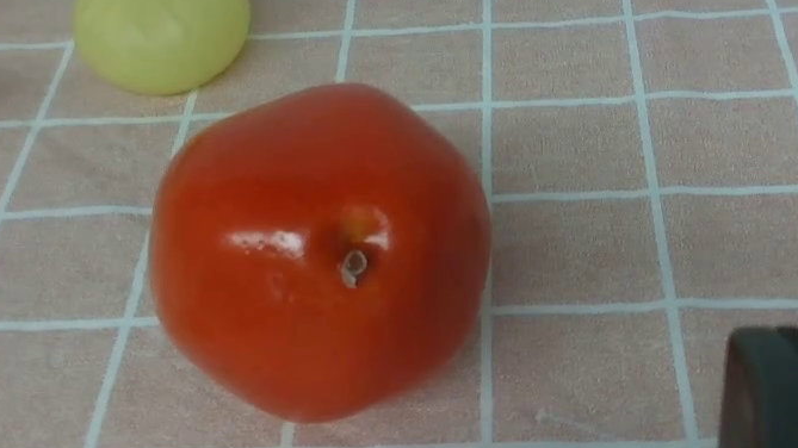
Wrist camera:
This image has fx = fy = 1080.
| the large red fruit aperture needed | 0.075 m |
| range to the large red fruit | 0.218 m |
